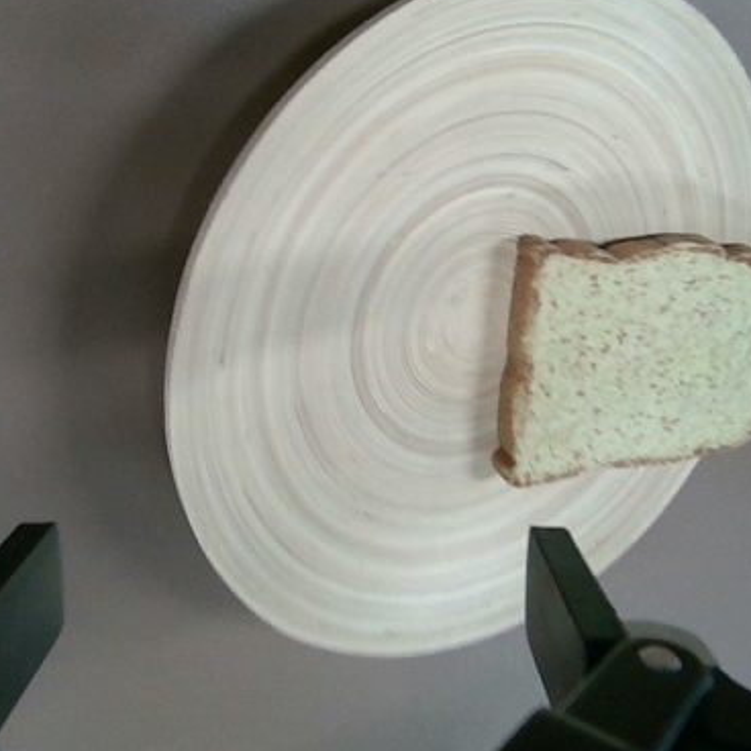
Input: To avoid the plate at (562,101), does the gripper go right or left?
Output: Left
Input: Measured from the bread at (652,341), is the plate at (562,101) up or down in the camera frame?
Output: Up
Input: Moving forward 38 centimetres, would the gripper's fingertips stop short of the plate at (562,101)? Write 1 for yes and 0 for no.
Output: 0
Input: Would moving the gripper ahead by 8.5 centimetres leave its fingertips short of the bread at (652,341)? Write 1 for yes and 0 for no.
Output: 1
Input: Relative to the bread at (652,341), is the gripper on the right or the left in this photo?
Output: Left
